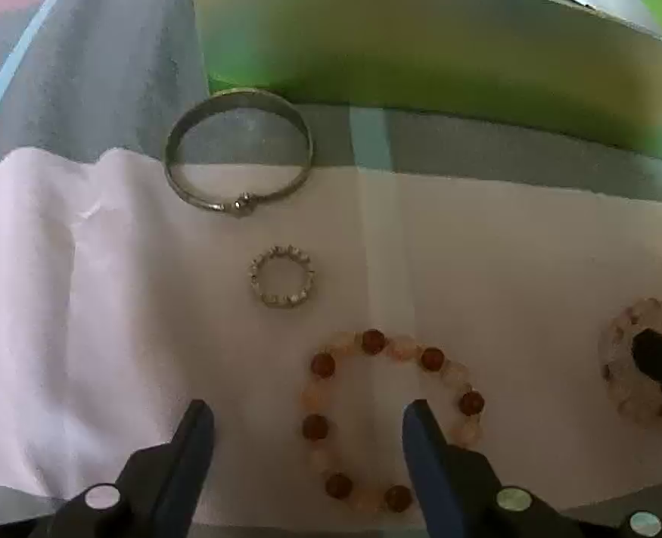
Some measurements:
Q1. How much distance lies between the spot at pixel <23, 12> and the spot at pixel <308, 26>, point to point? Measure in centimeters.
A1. 22.5 cm

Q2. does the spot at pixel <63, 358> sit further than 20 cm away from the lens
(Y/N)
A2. N

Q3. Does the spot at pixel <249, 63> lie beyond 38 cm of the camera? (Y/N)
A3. N

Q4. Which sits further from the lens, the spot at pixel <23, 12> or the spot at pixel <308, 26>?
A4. the spot at pixel <23, 12>

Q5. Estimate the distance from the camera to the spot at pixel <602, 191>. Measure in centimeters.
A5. 19.4 cm

